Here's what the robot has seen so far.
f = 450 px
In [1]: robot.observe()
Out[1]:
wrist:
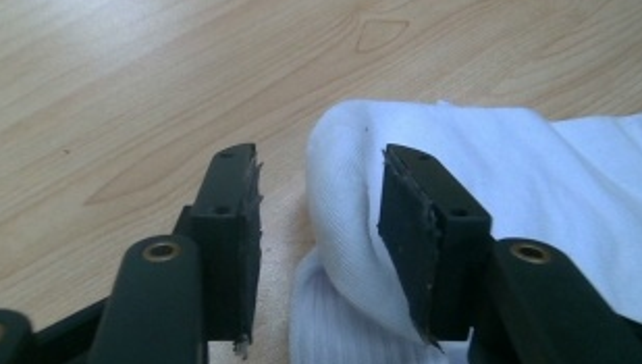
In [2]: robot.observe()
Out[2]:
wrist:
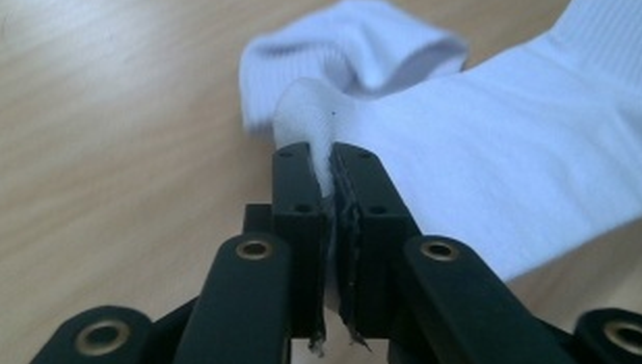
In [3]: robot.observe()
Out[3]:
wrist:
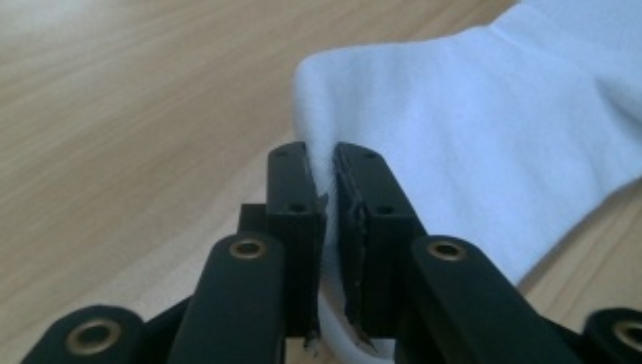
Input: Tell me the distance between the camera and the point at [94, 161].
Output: From where the picture was taken, the point at [94, 161] is about 17 centimetres away.
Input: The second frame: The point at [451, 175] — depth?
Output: Measured from the camera, the point at [451, 175] is 17 centimetres away.
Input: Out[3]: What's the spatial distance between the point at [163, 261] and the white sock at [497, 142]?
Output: From the point at [163, 261] to the white sock at [497, 142] it is 13 centimetres.
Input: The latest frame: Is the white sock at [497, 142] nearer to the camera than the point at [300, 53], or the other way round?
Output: Looking at the point at [300, 53] and the white sock at [497, 142], the camera sits closer to the white sock at [497, 142].
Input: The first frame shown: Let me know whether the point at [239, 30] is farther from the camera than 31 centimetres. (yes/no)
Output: no
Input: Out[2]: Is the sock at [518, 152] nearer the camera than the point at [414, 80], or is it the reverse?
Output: Comparing the sock at [518, 152] with the point at [414, 80], the nearer to the camera is the sock at [518, 152].
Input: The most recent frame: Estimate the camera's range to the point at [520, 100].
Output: The point at [520, 100] lies at roughly 19 centimetres from the camera.
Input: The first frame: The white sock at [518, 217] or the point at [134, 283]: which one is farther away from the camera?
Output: In terms of distance to the camera, between the white sock at [518, 217] and the point at [134, 283] the larger belongs to the white sock at [518, 217].
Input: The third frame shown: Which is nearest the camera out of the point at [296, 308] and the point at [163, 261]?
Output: The nearer to the camera, of the point at [296, 308] and the point at [163, 261], is the point at [296, 308].
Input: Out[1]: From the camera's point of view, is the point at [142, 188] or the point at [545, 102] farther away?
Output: Of the two, the point at [545, 102] and the point at [142, 188], the farther is the point at [545, 102].
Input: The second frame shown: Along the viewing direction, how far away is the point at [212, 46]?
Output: The estimated depth of the point at [212, 46] from the camera is 26 centimetres.
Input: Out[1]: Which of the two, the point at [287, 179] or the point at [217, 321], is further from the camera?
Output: Looking at the point at [287, 179] and the point at [217, 321], the one further back is the point at [287, 179].
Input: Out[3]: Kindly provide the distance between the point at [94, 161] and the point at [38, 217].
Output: Measured in 3D, the distance from the point at [94, 161] to the point at [38, 217] is 3 centimetres.
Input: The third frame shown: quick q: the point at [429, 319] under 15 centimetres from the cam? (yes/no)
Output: yes
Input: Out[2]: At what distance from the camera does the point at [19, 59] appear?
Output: The point at [19, 59] lies at roughly 25 centimetres from the camera.
